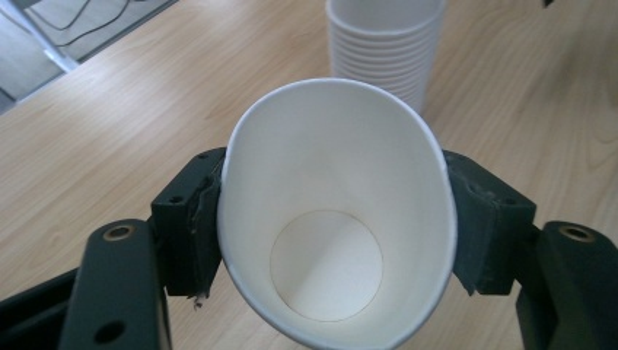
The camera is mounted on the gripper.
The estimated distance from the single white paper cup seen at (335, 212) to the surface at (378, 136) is 4.5 cm.
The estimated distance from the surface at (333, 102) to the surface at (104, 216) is 23.4 cm.
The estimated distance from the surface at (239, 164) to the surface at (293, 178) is 2.9 cm.
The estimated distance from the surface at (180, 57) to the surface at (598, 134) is 39.9 cm.
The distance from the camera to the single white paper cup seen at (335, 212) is 13.8 cm.
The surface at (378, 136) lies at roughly 10.5 cm from the camera.
